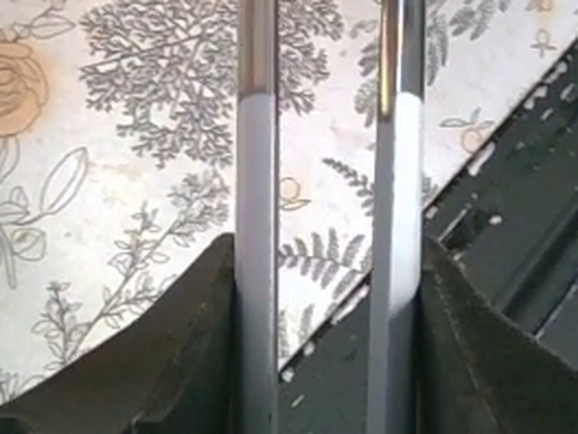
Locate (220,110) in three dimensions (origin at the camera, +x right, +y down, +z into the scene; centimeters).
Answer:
(-2.0, -3.2, 28.2)

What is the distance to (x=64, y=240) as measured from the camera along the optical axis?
0.854ft

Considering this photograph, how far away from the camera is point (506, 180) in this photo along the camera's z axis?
0.331m

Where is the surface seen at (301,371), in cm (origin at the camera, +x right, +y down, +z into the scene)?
(0.4, 4.6, 29.3)

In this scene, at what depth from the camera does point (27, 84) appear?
256 millimetres

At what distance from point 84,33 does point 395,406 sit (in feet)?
0.584

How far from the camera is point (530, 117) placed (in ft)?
1.103

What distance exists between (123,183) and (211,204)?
0.027m

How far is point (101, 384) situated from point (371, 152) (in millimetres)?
222

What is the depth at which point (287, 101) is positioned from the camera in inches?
11.51

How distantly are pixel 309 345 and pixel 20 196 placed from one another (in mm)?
98

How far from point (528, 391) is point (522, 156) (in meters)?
0.258

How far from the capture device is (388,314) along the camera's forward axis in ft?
0.384

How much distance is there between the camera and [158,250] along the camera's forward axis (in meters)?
0.272

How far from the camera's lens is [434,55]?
1.042ft

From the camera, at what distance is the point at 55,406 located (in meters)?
0.086

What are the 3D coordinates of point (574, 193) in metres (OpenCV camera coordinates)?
(0.106, -0.009, 0.344)
